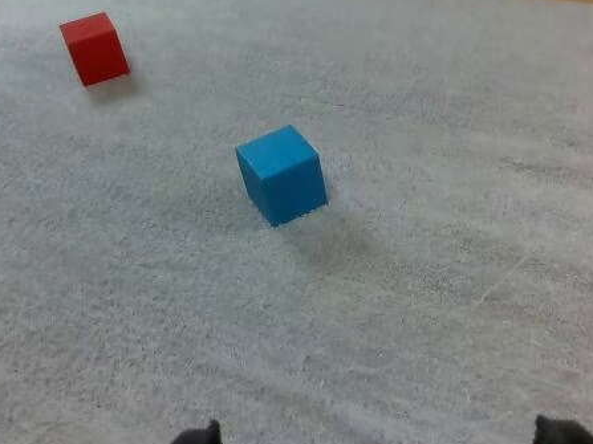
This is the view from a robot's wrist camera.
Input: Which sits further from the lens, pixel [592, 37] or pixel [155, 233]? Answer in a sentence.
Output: Pixel [592, 37] is the more distant one.
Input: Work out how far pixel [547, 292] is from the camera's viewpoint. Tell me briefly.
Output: Somewhere near 43.3 centimeters.
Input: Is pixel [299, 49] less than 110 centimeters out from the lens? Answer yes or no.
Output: Yes
